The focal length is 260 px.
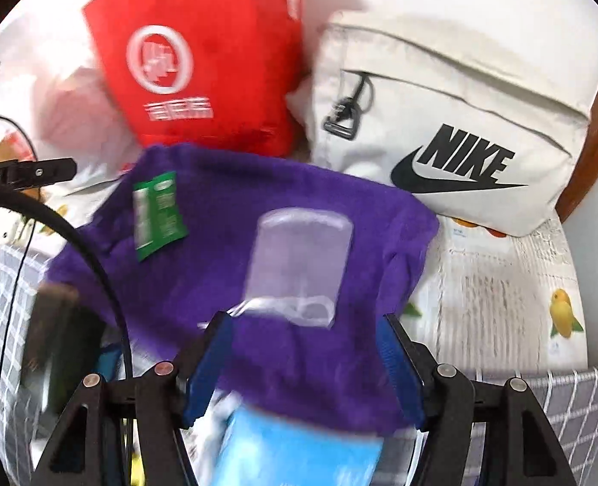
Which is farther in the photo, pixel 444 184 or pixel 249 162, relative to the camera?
pixel 249 162

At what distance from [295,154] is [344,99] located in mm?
107

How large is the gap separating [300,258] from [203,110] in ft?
0.609

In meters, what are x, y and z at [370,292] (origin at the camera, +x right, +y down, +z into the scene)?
(0.059, 0.041, 0.209)

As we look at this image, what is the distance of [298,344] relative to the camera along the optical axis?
19.1cm

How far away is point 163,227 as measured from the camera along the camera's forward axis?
0.256 m

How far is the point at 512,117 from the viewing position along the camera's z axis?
165 millimetres

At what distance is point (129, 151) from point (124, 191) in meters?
0.104

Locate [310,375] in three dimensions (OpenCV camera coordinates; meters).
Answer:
(0.008, 0.096, 0.174)

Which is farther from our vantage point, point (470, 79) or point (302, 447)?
point (470, 79)

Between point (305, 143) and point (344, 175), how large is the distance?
0.090 metres

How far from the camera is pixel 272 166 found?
268 mm

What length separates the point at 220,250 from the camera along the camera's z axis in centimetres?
24.5

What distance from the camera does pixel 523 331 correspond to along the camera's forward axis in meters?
0.178

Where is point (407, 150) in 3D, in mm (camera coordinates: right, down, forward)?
(95, -82, 209)

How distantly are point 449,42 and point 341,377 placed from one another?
0.987 ft

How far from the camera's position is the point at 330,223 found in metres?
0.247

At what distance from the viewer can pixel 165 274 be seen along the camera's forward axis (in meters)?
0.231

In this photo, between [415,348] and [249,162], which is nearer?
[415,348]

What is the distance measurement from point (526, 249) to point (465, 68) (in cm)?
21.7

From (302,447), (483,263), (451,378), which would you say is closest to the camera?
(451,378)

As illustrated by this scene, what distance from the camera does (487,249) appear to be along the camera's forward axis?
9.16 inches

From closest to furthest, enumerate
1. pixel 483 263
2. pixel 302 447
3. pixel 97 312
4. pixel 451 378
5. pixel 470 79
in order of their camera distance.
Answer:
pixel 451 378, pixel 302 447, pixel 470 79, pixel 97 312, pixel 483 263
